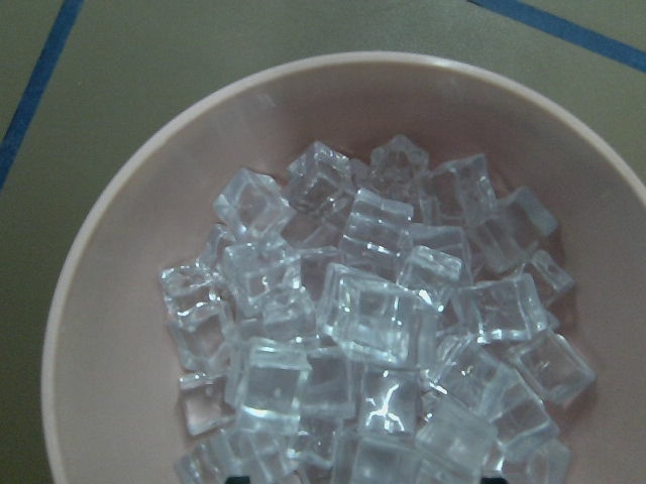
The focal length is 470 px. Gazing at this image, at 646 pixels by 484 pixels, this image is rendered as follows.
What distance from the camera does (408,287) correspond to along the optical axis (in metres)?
0.179

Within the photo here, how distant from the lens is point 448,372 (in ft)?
0.581

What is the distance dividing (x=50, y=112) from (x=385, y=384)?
0.213m

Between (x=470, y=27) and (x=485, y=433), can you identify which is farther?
(x=470, y=27)

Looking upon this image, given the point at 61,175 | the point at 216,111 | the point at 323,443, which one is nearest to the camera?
the point at 216,111

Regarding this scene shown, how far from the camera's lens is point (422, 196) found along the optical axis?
184mm

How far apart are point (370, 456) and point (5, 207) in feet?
0.704

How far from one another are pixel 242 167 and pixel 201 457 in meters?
0.115

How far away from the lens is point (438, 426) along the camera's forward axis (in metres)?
0.172

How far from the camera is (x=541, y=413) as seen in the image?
0.175 meters

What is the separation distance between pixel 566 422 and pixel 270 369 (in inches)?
4.67

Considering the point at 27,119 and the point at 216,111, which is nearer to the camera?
the point at 216,111

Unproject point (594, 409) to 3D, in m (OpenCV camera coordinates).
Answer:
(0.104, 0.065, 0.179)

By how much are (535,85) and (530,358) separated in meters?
0.143

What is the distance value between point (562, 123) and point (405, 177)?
2.41 inches

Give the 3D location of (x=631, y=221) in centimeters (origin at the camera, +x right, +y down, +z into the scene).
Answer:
(9.8, -0.6, 14.9)

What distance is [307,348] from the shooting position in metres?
0.175

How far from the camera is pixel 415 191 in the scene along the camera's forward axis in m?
0.185

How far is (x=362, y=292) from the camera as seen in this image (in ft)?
0.570

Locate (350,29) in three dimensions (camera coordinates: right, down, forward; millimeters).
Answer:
(14, -109, 241)

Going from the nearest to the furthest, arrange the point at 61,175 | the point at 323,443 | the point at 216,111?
1. the point at 216,111
2. the point at 323,443
3. the point at 61,175

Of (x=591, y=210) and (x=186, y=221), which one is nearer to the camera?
(x=591, y=210)

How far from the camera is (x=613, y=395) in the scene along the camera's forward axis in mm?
172
